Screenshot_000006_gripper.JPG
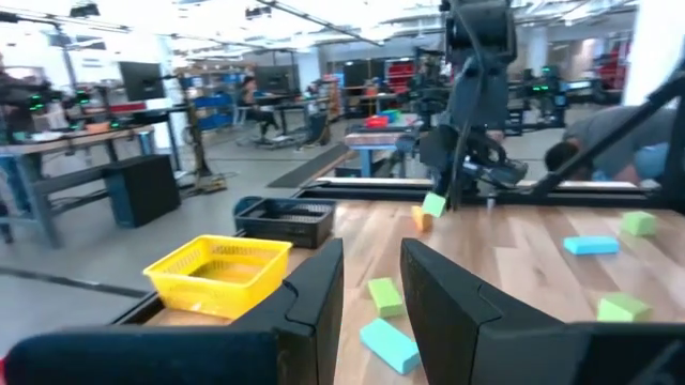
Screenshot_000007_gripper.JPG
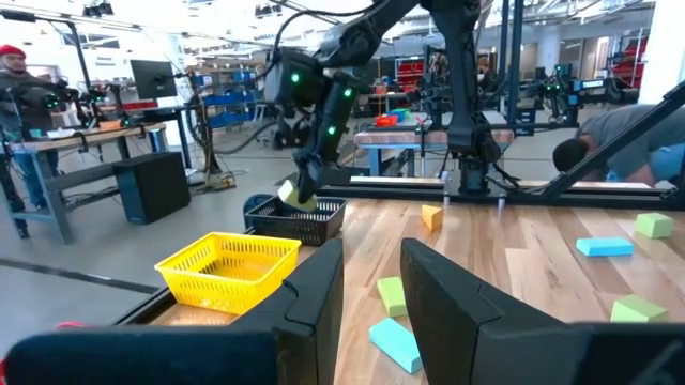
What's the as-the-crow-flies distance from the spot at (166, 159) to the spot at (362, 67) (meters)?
3.53

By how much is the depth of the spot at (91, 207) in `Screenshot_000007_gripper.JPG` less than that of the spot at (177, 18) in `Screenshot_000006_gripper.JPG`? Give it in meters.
0.94

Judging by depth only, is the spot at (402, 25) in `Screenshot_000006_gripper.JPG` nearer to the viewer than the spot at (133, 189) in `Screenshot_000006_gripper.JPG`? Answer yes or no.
no

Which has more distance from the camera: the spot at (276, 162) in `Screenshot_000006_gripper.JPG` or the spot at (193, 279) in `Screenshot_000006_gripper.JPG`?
spot at (276, 162) in `Screenshot_000006_gripper.JPG`

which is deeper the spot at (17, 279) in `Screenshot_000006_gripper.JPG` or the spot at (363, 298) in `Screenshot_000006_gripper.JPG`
spot at (17, 279) in `Screenshot_000006_gripper.JPG`

